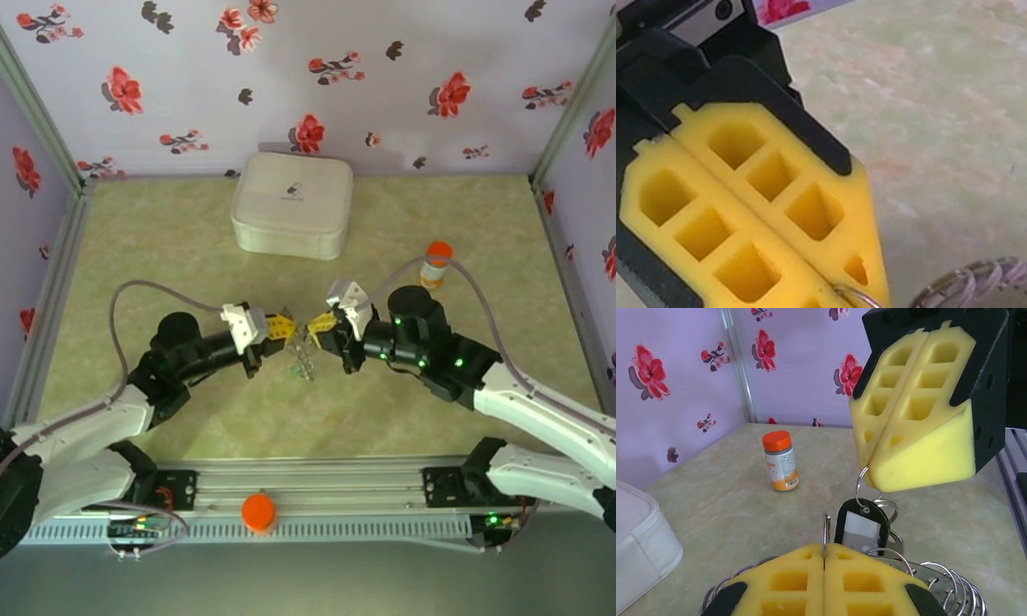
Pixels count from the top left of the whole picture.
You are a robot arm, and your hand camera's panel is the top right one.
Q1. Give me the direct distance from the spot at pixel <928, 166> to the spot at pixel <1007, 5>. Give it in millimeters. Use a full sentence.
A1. The distance separating the spot at pixel <928, 166> and the spot at pixel <1007, 5> is roughly 249 mm.

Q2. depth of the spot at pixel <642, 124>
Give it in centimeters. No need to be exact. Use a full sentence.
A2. In camera coordinates, the spot at pixel <642, 124> has a depth of 14 cm.

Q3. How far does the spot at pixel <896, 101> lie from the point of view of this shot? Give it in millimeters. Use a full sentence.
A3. The camera is separated from the spot at pixel <896, 101> by 531 mm.

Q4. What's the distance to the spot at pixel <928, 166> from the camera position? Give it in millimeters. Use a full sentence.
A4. Looking through the camera, the spot at pixel <928, 166> is about 465 mm away.

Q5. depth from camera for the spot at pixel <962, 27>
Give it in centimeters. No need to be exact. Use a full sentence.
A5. The spot at pixel <962, 27> has a depth from the camera of 60 cm.

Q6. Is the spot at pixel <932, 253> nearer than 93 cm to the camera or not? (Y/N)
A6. Y

